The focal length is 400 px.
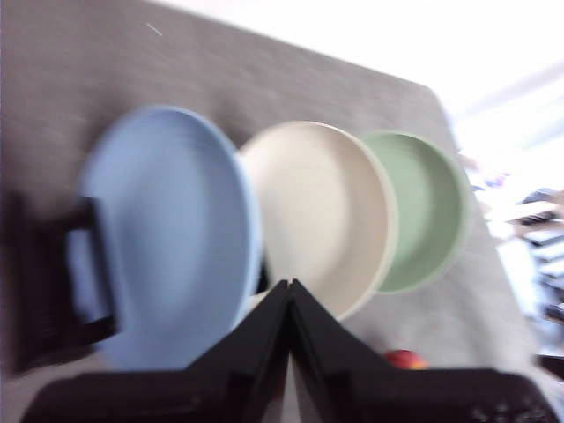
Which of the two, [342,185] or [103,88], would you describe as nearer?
[342,185]

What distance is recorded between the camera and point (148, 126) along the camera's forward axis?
311 millimetres

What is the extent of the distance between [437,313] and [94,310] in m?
0.527

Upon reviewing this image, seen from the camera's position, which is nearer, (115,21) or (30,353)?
(30,353)

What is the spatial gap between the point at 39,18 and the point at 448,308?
708 mm

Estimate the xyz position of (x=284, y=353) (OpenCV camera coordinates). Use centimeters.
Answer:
(-0.1, 3.8, 10.9)

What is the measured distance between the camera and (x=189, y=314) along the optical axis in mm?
289

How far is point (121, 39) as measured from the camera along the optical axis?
498mm

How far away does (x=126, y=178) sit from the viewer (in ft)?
1.106

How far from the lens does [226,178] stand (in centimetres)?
27.6

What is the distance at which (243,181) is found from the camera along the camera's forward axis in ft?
0.856

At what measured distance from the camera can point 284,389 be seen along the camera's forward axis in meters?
0.112

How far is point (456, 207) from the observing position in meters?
0.445

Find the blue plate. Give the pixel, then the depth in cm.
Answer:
(168,233), 31.6 cm

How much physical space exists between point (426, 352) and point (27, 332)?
521mm

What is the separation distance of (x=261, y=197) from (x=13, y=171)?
0.762 feet

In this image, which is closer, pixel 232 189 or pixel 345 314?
pixel 232 189

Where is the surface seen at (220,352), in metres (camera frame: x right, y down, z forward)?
(-0.014, 0.030, 0.085)
